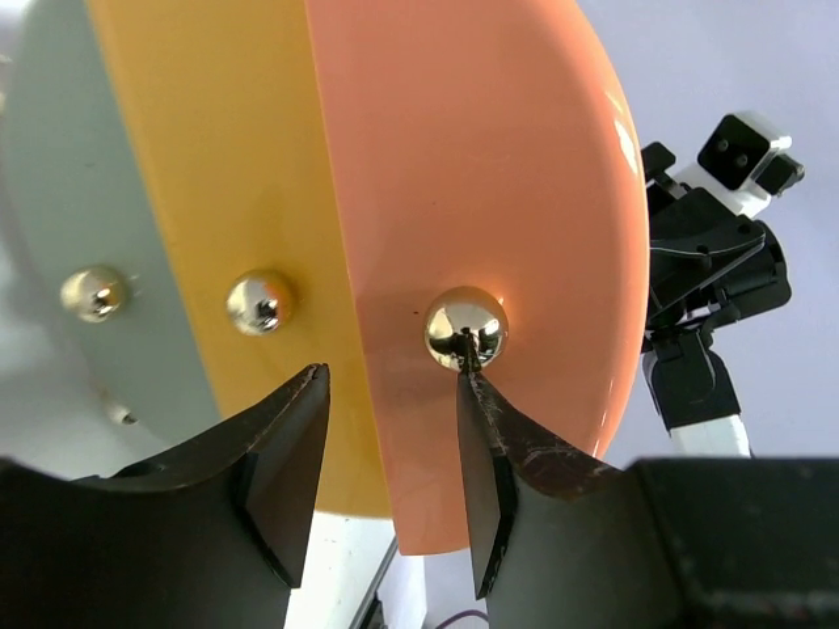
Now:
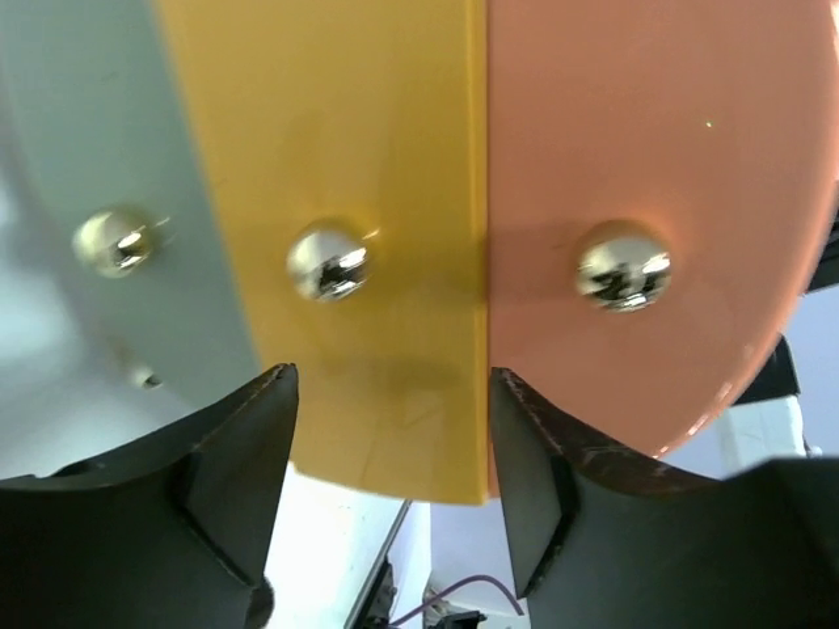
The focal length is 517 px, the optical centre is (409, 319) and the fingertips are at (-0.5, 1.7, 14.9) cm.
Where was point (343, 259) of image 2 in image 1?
[269, 300]
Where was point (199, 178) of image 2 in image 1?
[160, 242]
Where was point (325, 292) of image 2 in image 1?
[259, 326]
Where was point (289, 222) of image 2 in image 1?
[227, 274]
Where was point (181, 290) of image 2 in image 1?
[149, 333]
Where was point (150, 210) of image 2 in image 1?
[122, 268]
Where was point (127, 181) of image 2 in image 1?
[103, 246]
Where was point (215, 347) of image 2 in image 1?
[179, 384]
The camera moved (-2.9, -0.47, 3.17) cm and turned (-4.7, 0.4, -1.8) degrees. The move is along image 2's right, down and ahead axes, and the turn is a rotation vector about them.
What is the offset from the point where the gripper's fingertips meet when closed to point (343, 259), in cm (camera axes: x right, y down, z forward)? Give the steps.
Match in image 1: (269, 300)
Lens distortion: small
Without the rotation = (269, 300) rotated by (4.7, -0.4, 1.8) degrees = (265, 253)
Parallax in x = 265 - 343 = -78 px
Pixels from centre = 265 - 409 = -144 px
Depth = (focal length * move right - pixels from centre * move ahead) / parallax = (517 * (-2.9) - (-144) * 3.17) / (-78) = (-1499.3 - (-456.48)) / (-78) = -1042.82 / (-78) = 13.4 cm
Right of the camera = (x - centre x) * depth / focal length = (343 - 409) * 13.4 / 517 = -1.7 cm
Down from the camera = (y - centre y) * depth / focal length = (259 - 319) * 13.4 / 517 = -1.6 cm
From the fingertips = (right, down, depth) - fingertips = (-1.7, -1.6, 13.4) - (-0.5, 1.7, 14.9) = (-1.2, -3.3, -1.5) cm
Between the fingers? no
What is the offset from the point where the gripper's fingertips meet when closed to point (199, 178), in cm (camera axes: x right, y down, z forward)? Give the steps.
Match in image 1: (160, 242)
Lens distortion: small
Without the rotation = (160, 242) rotated by (4.7, -0.4, 1.8) degrees = (155, 190)
Parallax in x = 155 - 199 = -44 px
Pixels from centre = 155 - 409 = -254 px
Depth = (focal length * move right - pixels from centre * move ahead) / parallax = (517 * (-2.9) - (-254) * 3.17) / (-44) = (-1499.3 - (-805.18)) / (-44) = -694.12 / (-44) = 15.8 cm
Right of the camera = (x - centre x) * depth / focal length = (199 - 409) * 15.8 / 517 = -6.4 cm
Down from the camera = (y - centre y) * depth / focal length = (178 - 319) * 15.8 / 517 = -4.3 cm
From the fingertips = (right, down, depth) - fingertips = (-6.4, -4.3, 15.8) - (-0.5, 1.7, 14.9) = (-5.9, -6.0, 0.9) cm
Between the fingers? no
